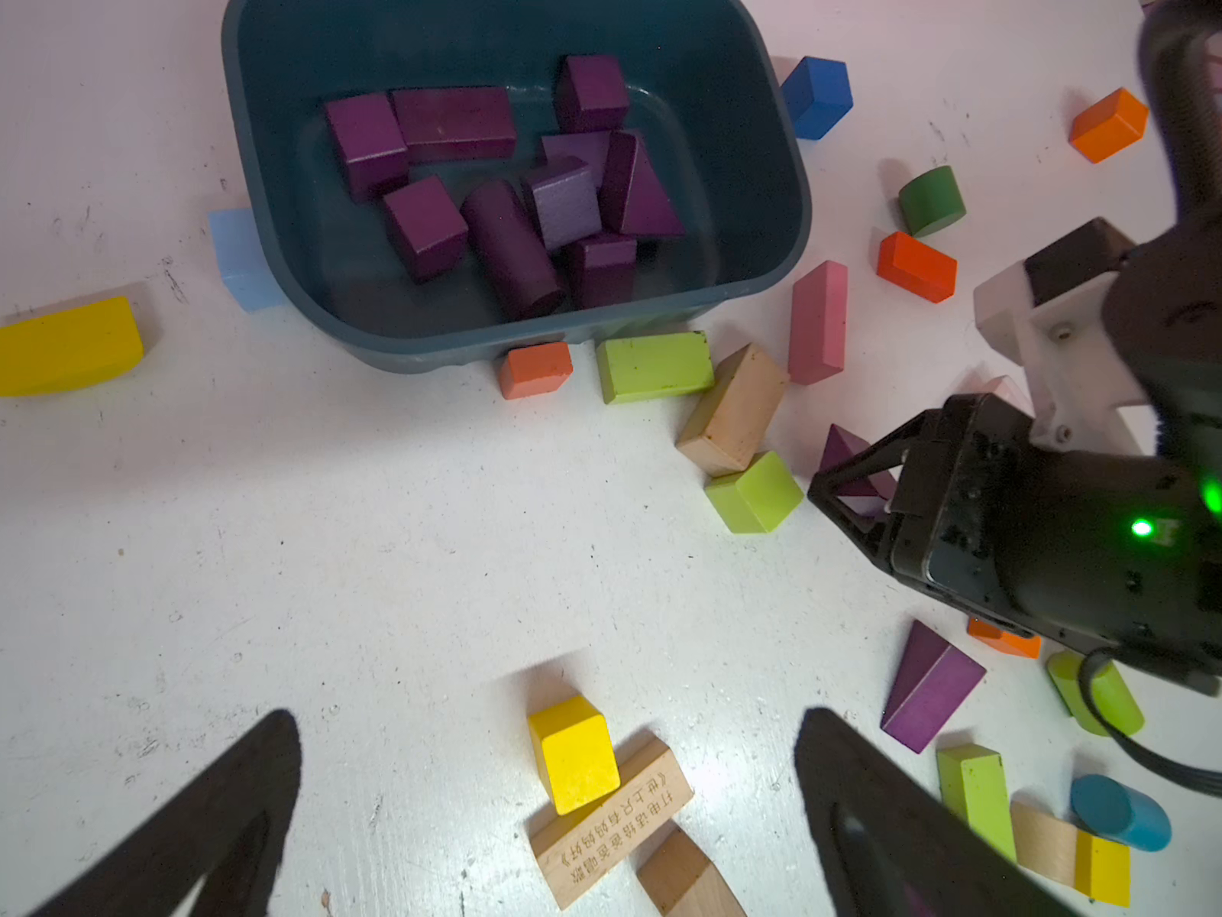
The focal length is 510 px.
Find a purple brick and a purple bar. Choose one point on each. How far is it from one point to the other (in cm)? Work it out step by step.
Purple brick: at (363, 122), depth ≈ 23.1 cm
Purple bar: at (506, 243), depth ≈ 24.3 cm
Offset across the image ≈ 7.9 cm
Depth offset = 24.3 − 23.1 = 1.2 cm
Distance = √(offset across the image² + depth offset²) = √(7.9² + 1.2²) = 8.0 cm
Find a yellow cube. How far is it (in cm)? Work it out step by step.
Location: (572, 753)
Edges: (537, 769), (609, 739)
Size in the image = √((609 − 537)² + (769 − 739)²) = 78 px
Real size ≈ 3.2 cm
Depth = focal length × real size ÷ size in the image = 510 × 3.2 ÷ 78 = 20.9 cm
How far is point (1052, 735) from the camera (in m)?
0.31
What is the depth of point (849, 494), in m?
0.25
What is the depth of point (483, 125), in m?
0.26
